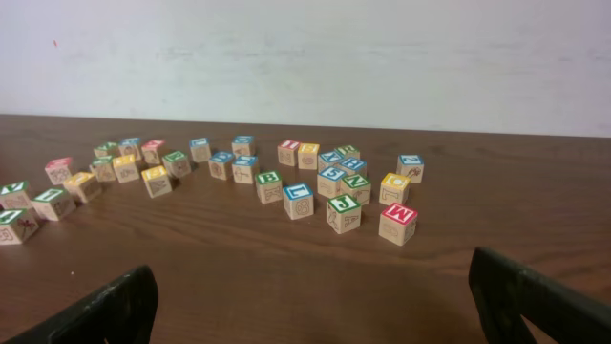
1. For 'the gripper does not have the wooden block near 397,218 on its ___ side' to be accurate in the camera view, which word goes in the blank, left or right?
Left.
2. In the camera image, which side of the yellow block near 395,181, right or left, is the one farther from the gripper?
Right.
